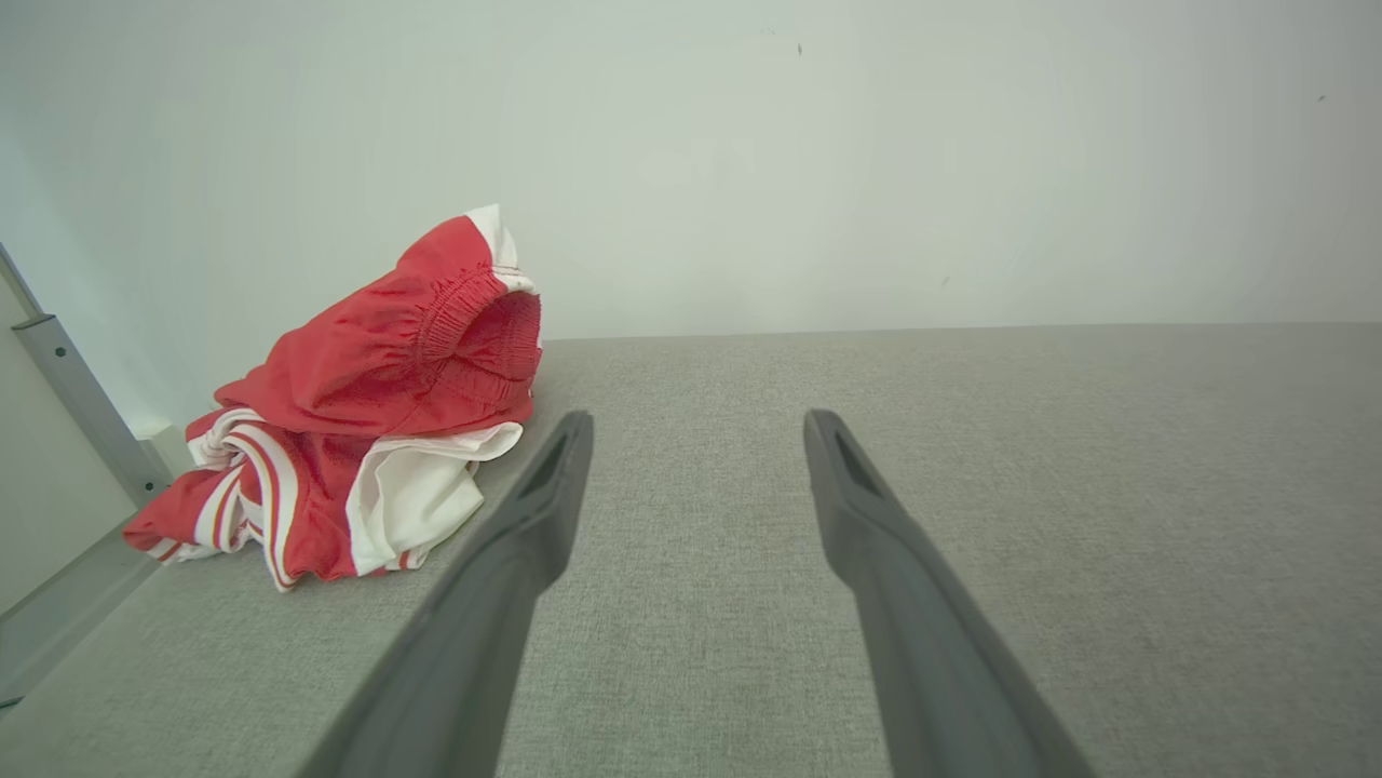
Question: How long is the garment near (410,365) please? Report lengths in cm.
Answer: 22.1

